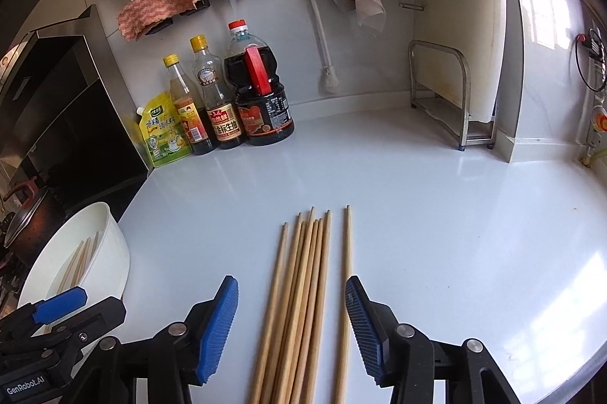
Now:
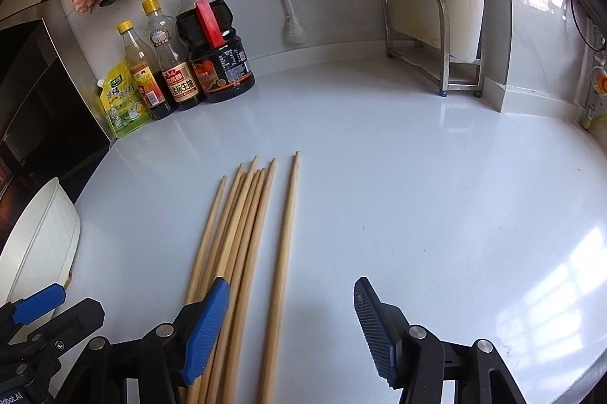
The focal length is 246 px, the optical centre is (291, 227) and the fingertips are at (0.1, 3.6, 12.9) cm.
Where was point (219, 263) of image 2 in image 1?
[295, 298]
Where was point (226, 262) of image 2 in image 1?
[301, 298]
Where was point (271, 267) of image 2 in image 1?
[338, 305]
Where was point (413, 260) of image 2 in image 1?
[438, 296]
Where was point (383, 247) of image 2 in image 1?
[416, 287]
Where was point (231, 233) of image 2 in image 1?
[302, 273]
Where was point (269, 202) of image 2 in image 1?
[330, 248]
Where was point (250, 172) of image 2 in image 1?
[310, 221]
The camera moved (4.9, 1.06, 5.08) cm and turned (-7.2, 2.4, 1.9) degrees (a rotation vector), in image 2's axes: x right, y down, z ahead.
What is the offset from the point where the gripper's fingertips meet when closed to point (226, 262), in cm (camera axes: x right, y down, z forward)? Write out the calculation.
Same point in image 1: (301, 298)
Lens distortion: small
Without the rotation = (301, 298) rotated by (7.2, -2.4, -1.9) degrees = (292, 265)
Disparity in x = 292 − 226 = 66 px
Pixels from centre = 292 − 291 = 1 px
Depth = (focal length × move right − pixels from centre × move ahead) ÷ disparity = (246 × 4.9 − 1 × 5.08) ÷ 66 = (1205.4 − 5.08) ÷ 66 = 1200.32 ÷ 66 = 18.2 cm
Right of the camera ≈ -5.0 cm
Down from the camera ≈ 2.7 cm
From the fingertips = (right, down, depth) − fingertips = (-5.0, 2.7, 18.2) − (0.1, 3.6, 12.9) = (-5.1, -0.9, 5.3) cm
Would closing now pinch that exact spot? no
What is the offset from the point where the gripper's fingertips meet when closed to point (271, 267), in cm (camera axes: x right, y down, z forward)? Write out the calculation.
Same point in image 1: (338, 305)
Lens distortion: small
Without the rotation = (338, 305) rotated by (7.2, -2.4, -1.9) degrees = (328, 270)
Disparity in x = 328 − 271 = 57 px
Pixels from centre = 328 − 291 = 37 px
Depth = (focal length × move right − pixels from centre × move ahead) ÷ disparity = (246 × 4.9 − 37 × 5.08) ÷ 57 = (1205.4 − 187.96) ÷ 57 = 1017.44 ÷ 57 = 17.8 cm
Right of the camera = (x − centre x) × depth ÷ focal length = (271 − 291) × 17.8 ÷ 246 = -1.4 cm
Down from the camera = (y − centre y) × depth ÷ focal length = (267 − 227) × 17.8 ÷ 246 = 2.9 cm
From the fingertips = (right, down, depth) − fingertips = (-1.4, 2.9, 17.8) − (0.1, 3.6, 12.9) = (-1.5, -0.7, 4.9) cm
Would closing now pinch that exact spot? no
